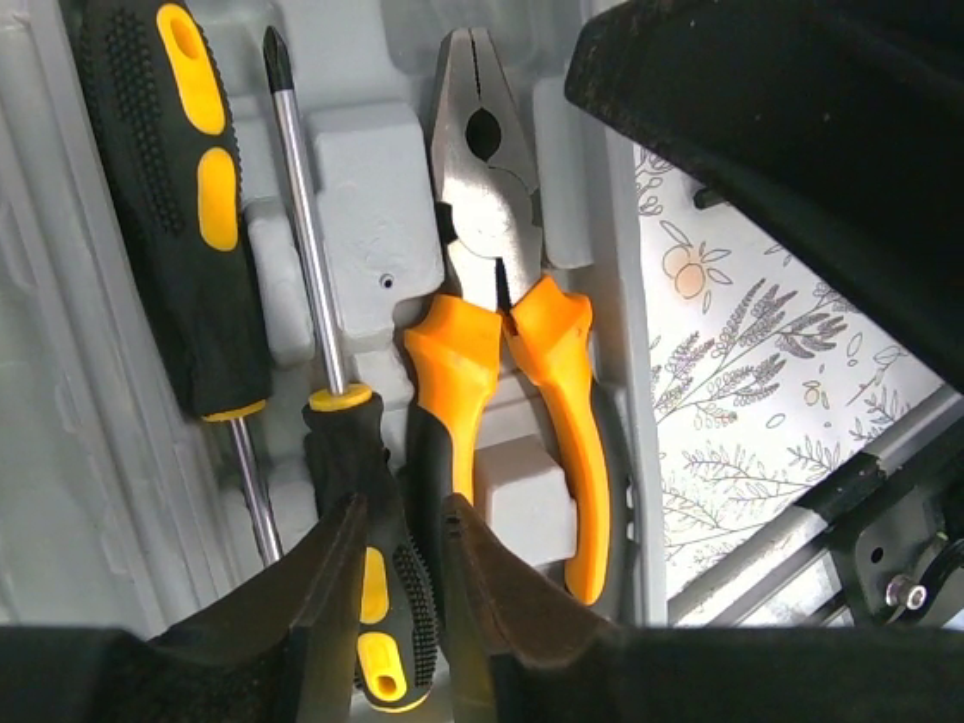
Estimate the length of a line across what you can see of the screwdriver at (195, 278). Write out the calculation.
Real size ≈ 2.3 cm
Edges: (140, 293), (252, 263)
Apparent size = √((252 − 140)² + (293 − 263)²) = 116 px
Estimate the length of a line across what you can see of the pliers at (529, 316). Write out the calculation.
Real size ≈ 4.2 cm
Edges: (420, 324), (592, 312)
Apparent size = √((592 − 420)² + (324 − 312)²) = 172 px
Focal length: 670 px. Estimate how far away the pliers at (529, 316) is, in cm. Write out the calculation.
Distance from the camera = focal length × real size / apparent size = 670 × 4.2 / 172 = 16.4 cm
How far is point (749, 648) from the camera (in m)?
0.03
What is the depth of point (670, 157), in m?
0.10
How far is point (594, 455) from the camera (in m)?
0.17
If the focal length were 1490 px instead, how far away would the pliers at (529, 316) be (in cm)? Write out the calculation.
Distance from the camera = focal length × real size / apparent size = 1490 × 4.2 / 172 = 36.4 cm
